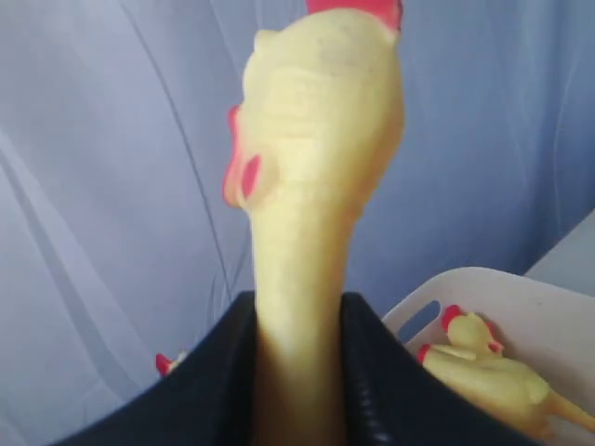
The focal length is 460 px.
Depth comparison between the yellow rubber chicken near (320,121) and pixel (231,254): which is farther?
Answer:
pixel (231,254)
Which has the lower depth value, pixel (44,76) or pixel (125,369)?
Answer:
pixel (44,76)
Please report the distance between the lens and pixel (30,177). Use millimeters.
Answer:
463
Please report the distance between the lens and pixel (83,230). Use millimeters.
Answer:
499
